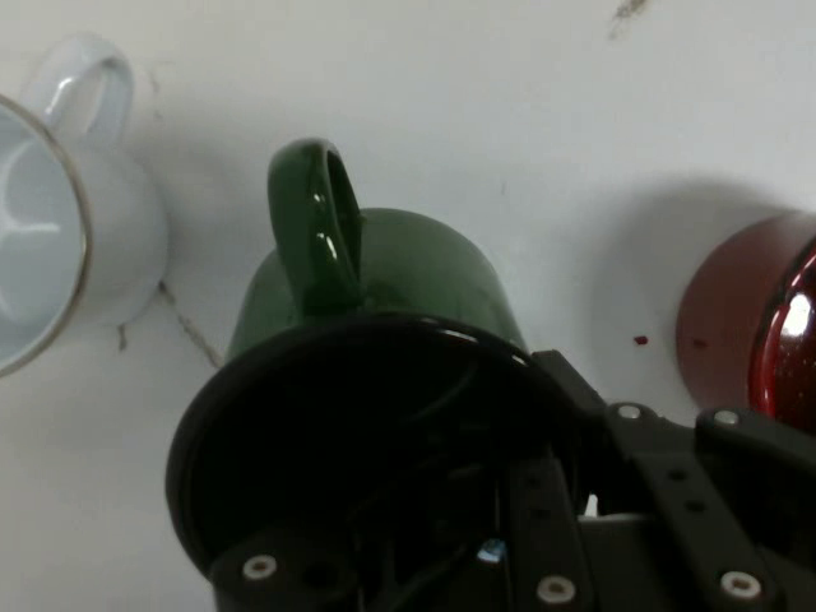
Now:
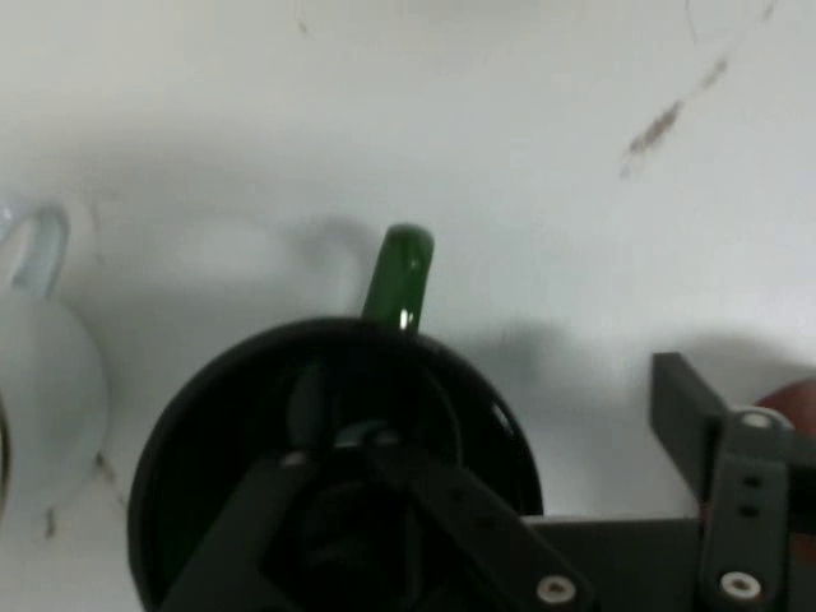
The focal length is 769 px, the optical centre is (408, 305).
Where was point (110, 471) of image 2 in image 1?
[171, 296]
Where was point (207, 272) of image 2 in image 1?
[247, 127]
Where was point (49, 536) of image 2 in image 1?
[121, 349]
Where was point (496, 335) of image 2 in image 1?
[495, 184]
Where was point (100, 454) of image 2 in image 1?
[162, 282]
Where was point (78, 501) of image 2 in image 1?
[145, 321]
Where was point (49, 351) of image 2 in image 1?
[119, 178]
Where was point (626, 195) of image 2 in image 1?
[612, 57]
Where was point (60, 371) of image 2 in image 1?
[129, 196]
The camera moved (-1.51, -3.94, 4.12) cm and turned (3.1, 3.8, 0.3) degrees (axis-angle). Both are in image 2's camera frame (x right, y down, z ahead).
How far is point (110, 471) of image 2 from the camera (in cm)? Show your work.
Same point in image 1: (171, 296)
Lens distortion: small
With the camera's turn undone = (171, 296) rotated by (-3.1, -3.8, -0.3) degrees = (114, 339)
Disparity in y = 339 - 471 = -132 px
Pixels from centre = 339 - 305 = 34 px
Depth = (focal length × move down - pixels from centre × move ahead) / disparity = (769 × (-3.94) - 34 × 4.12) / (-132) = (-3029.86 - 140.08) / (-132) = -3169.94 / (-132) = 24.0 cm
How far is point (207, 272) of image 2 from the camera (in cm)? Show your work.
Same point in image 1: (247, 127)
Lens distortion: small
With the camera's turn undone = (247, 127) rotated by (-3.1, -3.8, -0.3) degrees = (194, 169)
Disparity in y = 169 - 272 = -103 px
Pixels from centre = 169 - 305 = -136 px
Depth = (focal length × move down - pixels from centre × move ahead) / disparity = (769 × (-3.94) - (-136) × 4.12) / (-103) = (-3029.86 - (-560.32)) / (-103) = -2469.54 / (-103) = 24.0 cm
